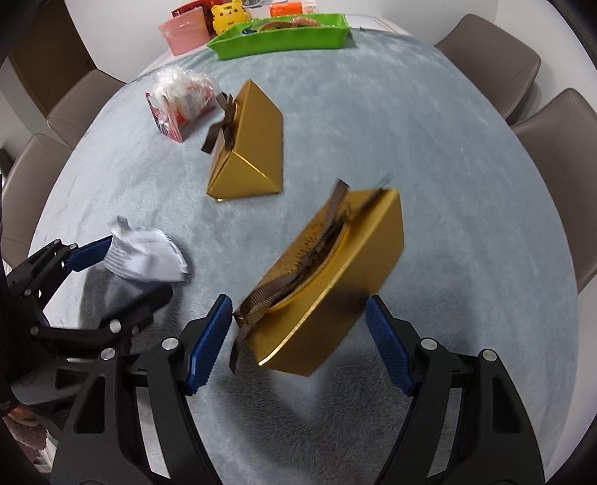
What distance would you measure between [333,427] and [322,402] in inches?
0.72

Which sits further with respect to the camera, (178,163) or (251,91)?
(178,163)

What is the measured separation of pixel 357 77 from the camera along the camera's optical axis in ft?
0.744

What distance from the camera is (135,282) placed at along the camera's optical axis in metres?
0.146

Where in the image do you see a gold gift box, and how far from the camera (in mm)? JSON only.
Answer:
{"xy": [328, 276], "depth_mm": 90}

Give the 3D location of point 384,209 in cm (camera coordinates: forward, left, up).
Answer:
(9.6, -3.8, 1.4)

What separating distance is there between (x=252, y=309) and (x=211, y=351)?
0.026m

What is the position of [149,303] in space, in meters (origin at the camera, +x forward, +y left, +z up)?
(0.114, 0.089, -0.038)

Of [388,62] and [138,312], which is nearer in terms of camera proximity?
[138,312]

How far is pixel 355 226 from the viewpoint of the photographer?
0.324 feet

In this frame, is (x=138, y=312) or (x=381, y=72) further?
(x=381, y=72)

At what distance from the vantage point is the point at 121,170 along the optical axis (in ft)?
0.683

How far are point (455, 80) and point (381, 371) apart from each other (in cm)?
39.6

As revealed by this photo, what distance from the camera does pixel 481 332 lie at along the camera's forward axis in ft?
0.340

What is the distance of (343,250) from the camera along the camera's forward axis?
9.4 centimetres

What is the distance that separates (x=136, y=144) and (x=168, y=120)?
79 mm

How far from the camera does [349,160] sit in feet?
0.550

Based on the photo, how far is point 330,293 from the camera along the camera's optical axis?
3.48 inches
